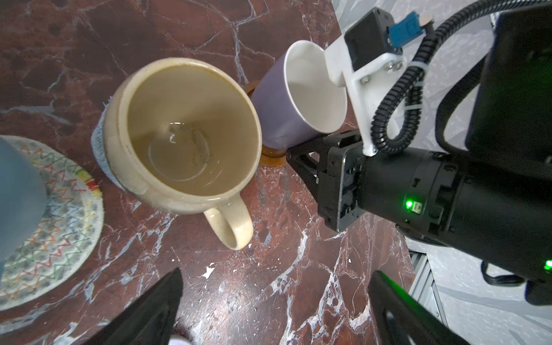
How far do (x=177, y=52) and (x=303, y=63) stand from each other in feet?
0.45

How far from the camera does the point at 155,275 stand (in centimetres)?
17.7

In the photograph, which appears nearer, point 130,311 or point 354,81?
point 130,311

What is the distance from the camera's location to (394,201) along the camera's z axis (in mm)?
137

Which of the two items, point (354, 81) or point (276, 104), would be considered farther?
point (276, 104)

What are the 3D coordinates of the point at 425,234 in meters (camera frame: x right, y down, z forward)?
(0.100, 0.039, 0.129)

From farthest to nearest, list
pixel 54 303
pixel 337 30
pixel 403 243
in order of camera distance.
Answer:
pixel 403 243
pixel 337 30
pixel 54 303

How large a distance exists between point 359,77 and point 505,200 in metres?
0.10

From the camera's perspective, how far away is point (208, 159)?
200 mm

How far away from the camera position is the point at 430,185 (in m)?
0.12

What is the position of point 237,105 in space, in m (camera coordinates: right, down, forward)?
(-0.029, -0.047, 0.148)

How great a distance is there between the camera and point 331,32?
15.14 inches

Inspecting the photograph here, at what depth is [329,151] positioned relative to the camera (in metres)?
0.15

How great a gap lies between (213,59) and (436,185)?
24.8 cm

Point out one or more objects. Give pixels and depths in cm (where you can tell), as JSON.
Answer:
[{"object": "light blue mug", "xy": [17, 190]}, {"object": "brown rimmed coaster", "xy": [270, 152], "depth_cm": 25.1}, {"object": "cream-yellow mug", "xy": [179, 132], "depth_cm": 19.4}, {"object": "cream rope coaster", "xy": [66, 226]}, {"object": "lavender mug", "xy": [277, 113], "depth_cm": 18.7}, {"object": "grey-blue woven coaster", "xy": [98, 143]}]

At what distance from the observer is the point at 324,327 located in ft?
0.93

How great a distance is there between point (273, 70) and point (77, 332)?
0.25 meters

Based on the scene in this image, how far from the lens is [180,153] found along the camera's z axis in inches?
7.65
